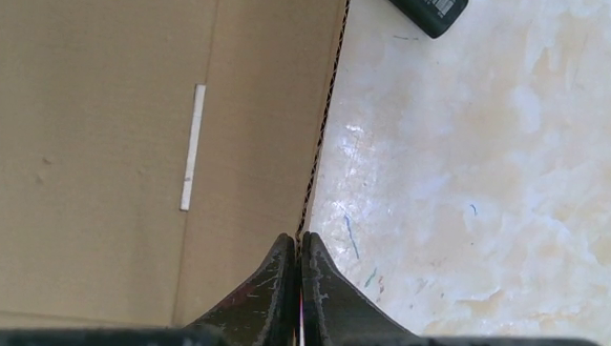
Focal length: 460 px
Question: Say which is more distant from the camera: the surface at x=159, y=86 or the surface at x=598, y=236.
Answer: the surface at x=598, y=236

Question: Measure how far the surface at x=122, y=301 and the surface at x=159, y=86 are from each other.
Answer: approx. 4.0 in

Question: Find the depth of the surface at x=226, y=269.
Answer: approx. 8.6 in

